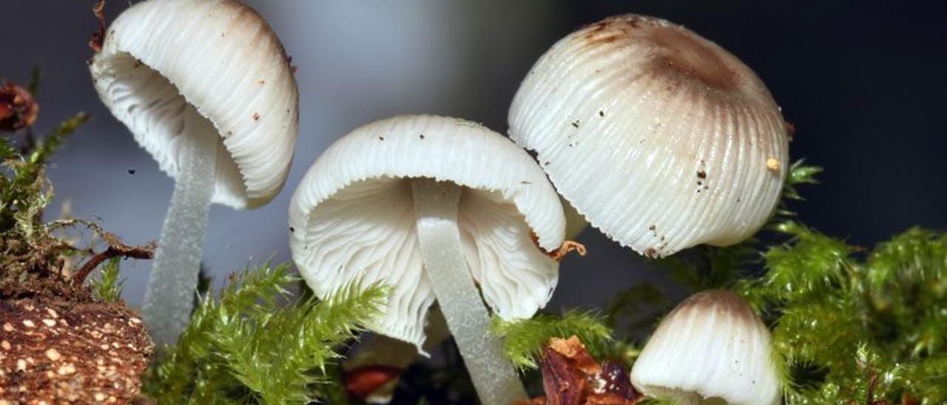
Measured from the camera, pixel <689, 278> is 0.126 m away.
Measured from the camera, pixel <695, 171> is 0.109 m away.
Measured from the camera, the mushroom at <655, 134> is 0.108 m away.
Measured from the camera, pixel <709, 122> is 0.110 m away.
Measured from the camera, pixel <736, 216> is 0.111 m away.
Between pixel <709, 122> and the mushroom at <655, 134>, the distance is 0.004 m.
From pixel <689, 278> to pixel <695, 171> it is 0.019 m.
